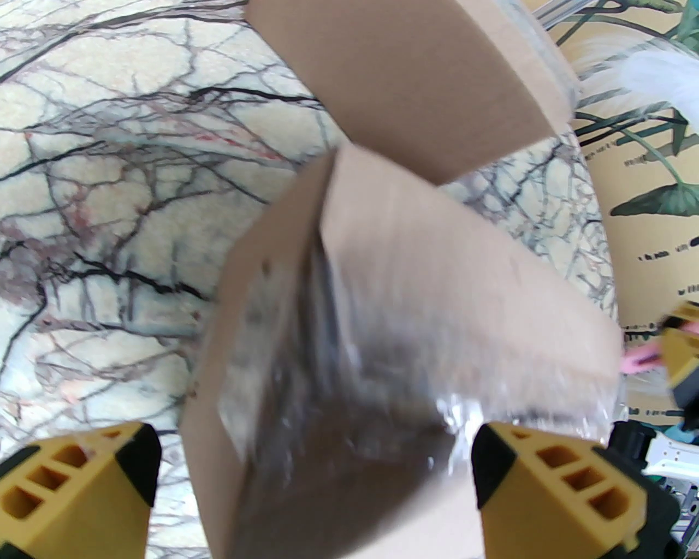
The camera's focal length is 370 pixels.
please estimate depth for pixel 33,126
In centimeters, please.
19.0

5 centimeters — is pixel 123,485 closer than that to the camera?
No

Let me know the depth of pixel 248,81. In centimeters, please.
26.7

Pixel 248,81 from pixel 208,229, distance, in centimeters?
13.1

